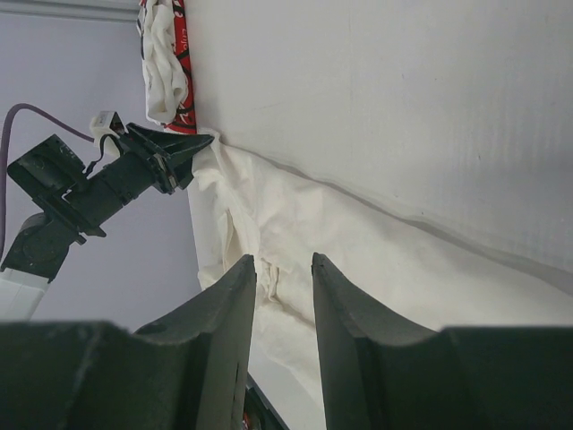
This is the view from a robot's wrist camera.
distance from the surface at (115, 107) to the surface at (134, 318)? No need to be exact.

50 cm.

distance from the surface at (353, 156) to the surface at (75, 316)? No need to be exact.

80 cm.

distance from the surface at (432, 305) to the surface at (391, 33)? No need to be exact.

17 cm.

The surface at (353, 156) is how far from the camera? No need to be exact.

26 cm.

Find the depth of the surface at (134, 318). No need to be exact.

86 cm.

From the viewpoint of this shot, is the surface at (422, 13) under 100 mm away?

No.

